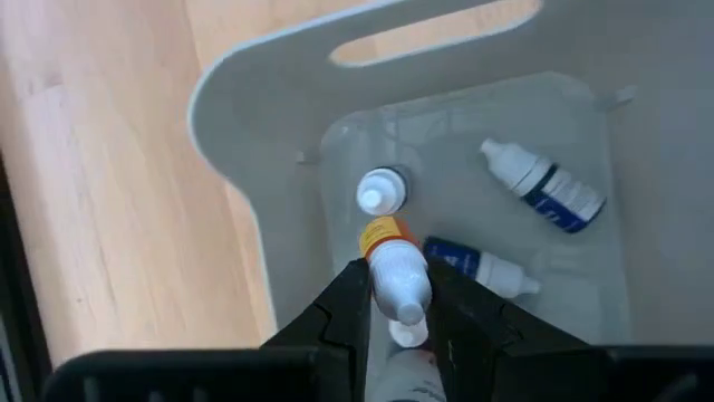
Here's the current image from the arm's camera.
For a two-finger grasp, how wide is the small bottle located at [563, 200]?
0.018 metres
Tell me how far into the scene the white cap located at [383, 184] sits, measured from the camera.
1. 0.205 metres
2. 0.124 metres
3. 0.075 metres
2
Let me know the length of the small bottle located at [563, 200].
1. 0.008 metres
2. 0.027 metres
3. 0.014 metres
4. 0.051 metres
4
